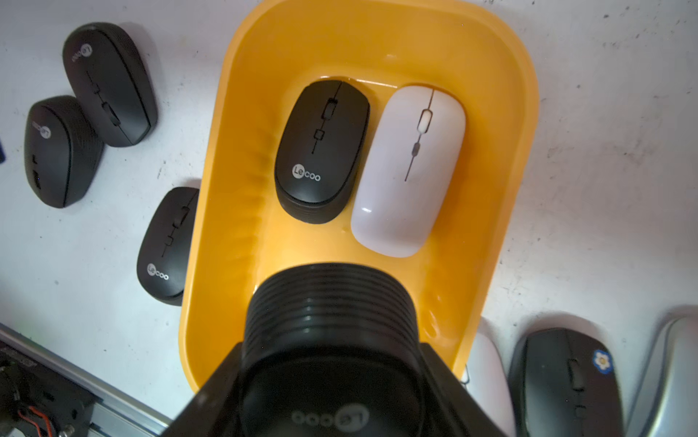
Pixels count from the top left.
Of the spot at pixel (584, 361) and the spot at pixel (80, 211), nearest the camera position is the spot at pixel (584, 361).
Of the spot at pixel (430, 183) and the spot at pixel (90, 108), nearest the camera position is the spot at pixel (430, 183).
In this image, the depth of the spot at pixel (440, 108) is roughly 6.4 inches.
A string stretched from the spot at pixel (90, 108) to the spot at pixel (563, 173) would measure 14.7 inches.
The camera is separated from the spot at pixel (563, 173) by 6.8 inches.
